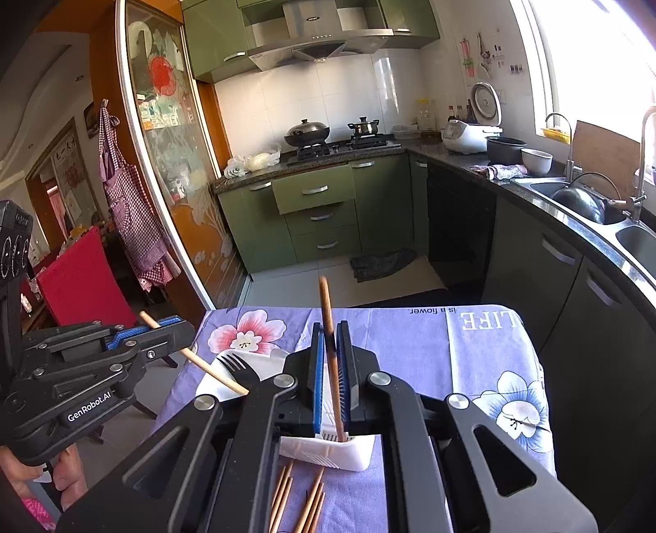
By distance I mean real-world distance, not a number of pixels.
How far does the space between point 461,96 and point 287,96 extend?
1289mm

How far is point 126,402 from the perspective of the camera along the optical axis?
73mm

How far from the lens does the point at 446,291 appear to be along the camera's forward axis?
4.645ft

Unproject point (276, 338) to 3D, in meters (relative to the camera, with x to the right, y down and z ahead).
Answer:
(-0.087, 0.120, 0.429)

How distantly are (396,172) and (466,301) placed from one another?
0.89 metres

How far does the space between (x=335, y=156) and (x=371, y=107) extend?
74.1 centimetres

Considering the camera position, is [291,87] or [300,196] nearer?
[300,196]

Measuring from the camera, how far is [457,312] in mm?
389

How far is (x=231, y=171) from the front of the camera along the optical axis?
1.60 m

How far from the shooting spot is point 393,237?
1.74 metres

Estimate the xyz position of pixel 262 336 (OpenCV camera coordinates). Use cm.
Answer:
(-11.5, 12.0, 43.9)

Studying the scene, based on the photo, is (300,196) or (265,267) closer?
(300,196)

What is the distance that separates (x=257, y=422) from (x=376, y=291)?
1546mm

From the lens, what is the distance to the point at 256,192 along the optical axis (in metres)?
1.49

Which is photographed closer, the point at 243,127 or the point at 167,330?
the point at 167,330

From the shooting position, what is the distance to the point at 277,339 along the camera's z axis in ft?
1.40

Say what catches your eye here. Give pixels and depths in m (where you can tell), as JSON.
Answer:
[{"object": "red chair", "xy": [81, 283]}, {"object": "black fork", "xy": [237, 367], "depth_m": 0.213}, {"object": "darker chopstick", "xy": [330, 329]}]

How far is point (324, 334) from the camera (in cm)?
11.3
